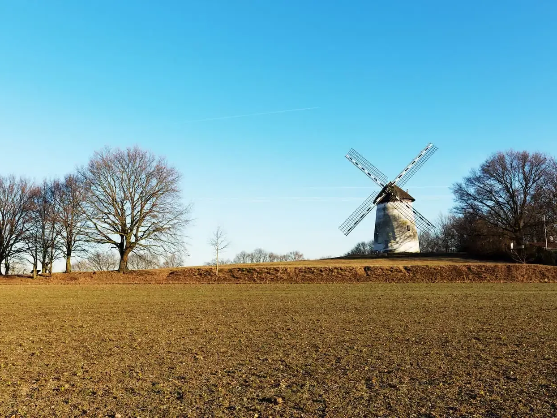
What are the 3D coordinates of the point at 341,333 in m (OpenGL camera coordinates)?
(1.91, -3.77, -13.44)

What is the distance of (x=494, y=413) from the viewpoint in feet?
21.6

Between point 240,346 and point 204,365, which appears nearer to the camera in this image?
point 204,365

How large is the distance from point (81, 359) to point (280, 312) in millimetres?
9702

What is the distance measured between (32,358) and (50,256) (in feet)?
162

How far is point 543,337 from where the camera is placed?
40.4 feet

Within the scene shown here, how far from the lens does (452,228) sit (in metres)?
76.6

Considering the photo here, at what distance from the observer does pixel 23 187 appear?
192ft

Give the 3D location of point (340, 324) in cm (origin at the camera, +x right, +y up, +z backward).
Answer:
(214, -399, -1548)

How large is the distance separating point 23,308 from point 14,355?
1252 centimetres

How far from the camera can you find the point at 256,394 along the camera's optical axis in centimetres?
775

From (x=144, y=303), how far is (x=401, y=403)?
1909 centimetres

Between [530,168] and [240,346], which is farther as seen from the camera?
[530,168]

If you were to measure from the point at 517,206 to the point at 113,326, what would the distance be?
5725cm

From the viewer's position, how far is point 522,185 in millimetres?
58862

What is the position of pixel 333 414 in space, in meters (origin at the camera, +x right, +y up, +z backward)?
(0.82, -3.06, -6.65)

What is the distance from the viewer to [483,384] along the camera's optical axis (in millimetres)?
7994

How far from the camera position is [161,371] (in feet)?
30.9

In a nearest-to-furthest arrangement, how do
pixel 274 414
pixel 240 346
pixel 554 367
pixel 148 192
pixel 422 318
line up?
pixel 274 414, pixel 554 367, pixel 240 346, pixel 422 318, pixel 148 192

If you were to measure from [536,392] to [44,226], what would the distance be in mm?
57087

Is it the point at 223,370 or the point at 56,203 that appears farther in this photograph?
the point at 56,203

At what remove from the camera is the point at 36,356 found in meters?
11.0

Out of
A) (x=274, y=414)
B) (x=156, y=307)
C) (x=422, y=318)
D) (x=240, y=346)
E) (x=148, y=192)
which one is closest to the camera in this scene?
(x=274, y=414)
